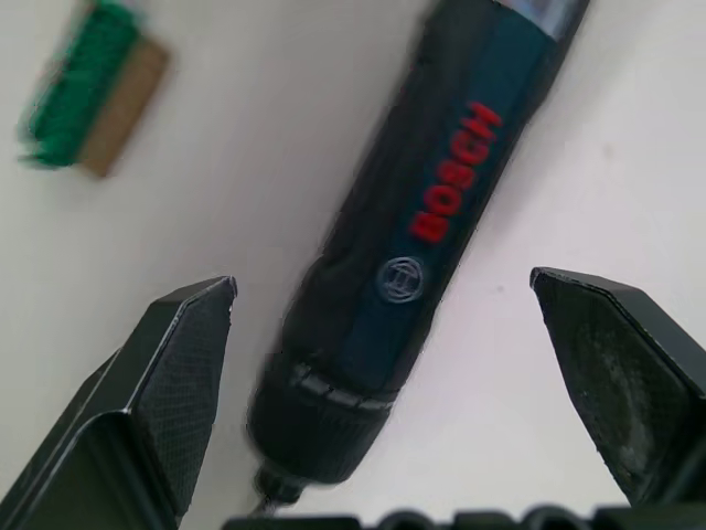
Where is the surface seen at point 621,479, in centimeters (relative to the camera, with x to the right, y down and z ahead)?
(4.5, 3.6, 7.2)

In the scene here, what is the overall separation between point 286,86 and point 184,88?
0.031 m

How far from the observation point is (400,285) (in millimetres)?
110

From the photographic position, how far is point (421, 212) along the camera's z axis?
0.108 metres

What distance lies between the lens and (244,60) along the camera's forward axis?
0.127 metres

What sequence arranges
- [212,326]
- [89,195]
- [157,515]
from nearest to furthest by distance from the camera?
[157,515] → [212,326] → [89,195]

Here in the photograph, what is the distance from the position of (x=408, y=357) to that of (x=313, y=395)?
0.089 ft

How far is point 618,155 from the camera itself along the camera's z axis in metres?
0.131

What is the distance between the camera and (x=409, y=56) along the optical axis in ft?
0.417

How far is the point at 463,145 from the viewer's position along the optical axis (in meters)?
0.107

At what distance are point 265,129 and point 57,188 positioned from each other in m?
0.068

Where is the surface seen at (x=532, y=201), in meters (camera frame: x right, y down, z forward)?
(0.054, -0.018, 0.129)

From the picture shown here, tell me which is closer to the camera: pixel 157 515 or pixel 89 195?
pixel 157 515

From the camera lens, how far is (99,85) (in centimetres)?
12.1

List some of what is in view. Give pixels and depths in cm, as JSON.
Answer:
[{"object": "electric screwdriver", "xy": [440, 222], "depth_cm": 10.9}]

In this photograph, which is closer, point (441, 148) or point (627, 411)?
point (627, 411)

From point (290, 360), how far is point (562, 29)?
0.109 metres

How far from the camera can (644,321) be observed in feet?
0.224
